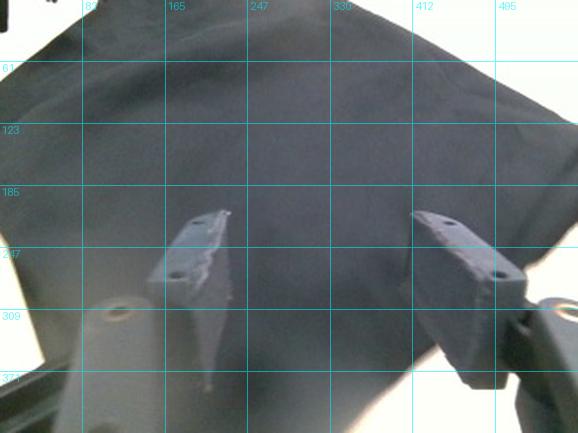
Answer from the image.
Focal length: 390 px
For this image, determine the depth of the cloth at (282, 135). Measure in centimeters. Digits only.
22.1
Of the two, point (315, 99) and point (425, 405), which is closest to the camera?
point (425, 405)
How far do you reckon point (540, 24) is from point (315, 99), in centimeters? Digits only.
19.3
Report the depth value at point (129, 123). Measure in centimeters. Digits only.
22.7
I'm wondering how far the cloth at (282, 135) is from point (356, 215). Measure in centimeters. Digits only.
6.7
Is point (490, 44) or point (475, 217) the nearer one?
point (475, 217)
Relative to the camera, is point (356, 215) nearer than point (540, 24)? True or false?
True
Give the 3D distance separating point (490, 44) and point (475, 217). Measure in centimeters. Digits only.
16.6
